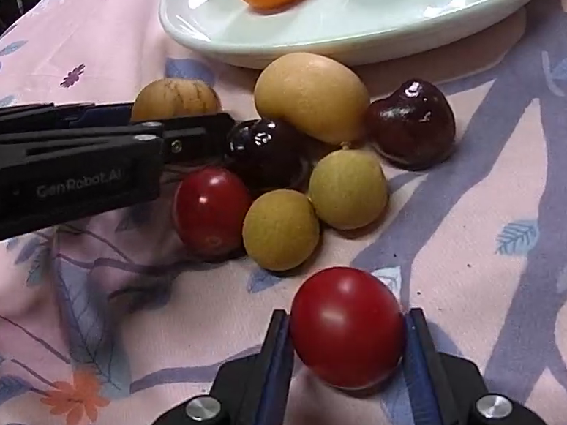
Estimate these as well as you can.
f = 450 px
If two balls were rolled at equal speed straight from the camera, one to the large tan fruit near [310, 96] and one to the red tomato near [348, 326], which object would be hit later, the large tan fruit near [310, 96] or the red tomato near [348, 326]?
the large tan fruit
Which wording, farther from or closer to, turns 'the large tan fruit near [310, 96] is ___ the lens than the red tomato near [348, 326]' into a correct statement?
farther from
